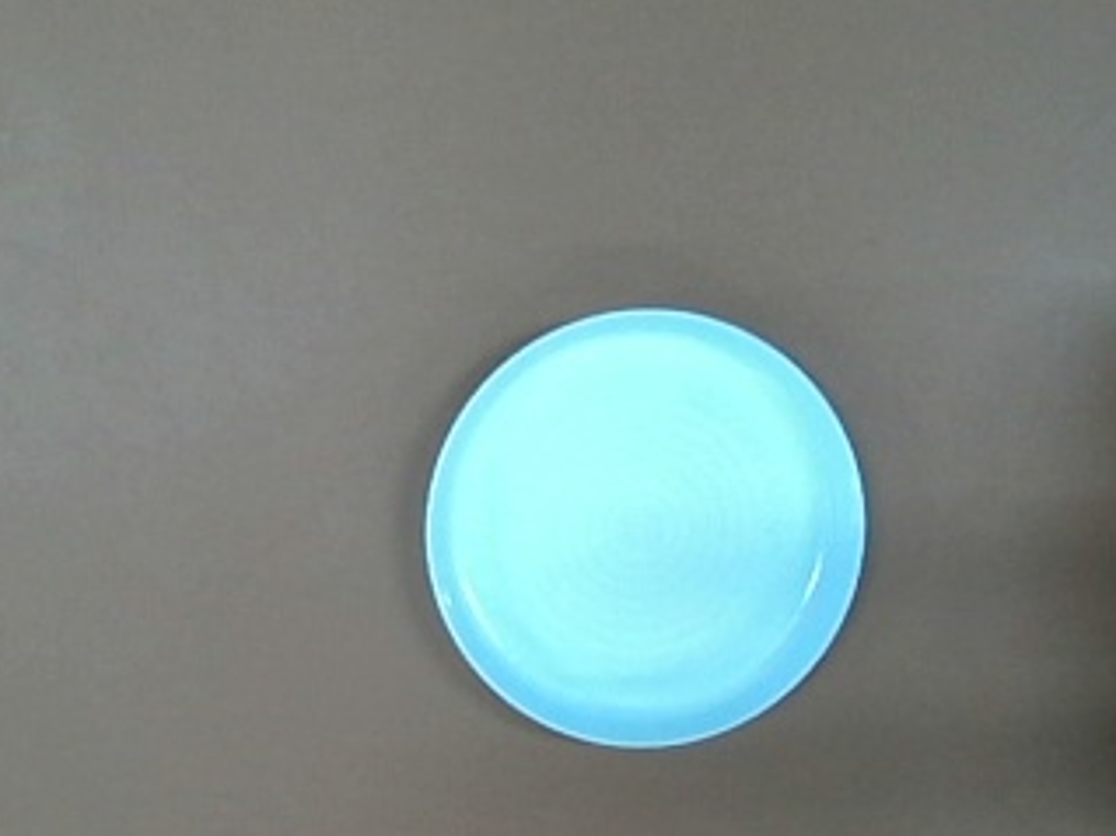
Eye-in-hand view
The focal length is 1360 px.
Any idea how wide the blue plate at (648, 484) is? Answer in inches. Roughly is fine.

It's about 7in across.

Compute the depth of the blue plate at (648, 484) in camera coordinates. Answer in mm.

Approximately 583mm.

